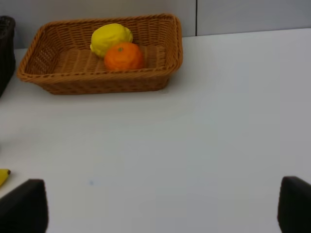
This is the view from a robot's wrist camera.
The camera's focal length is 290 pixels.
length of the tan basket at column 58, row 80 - 30 centimeters
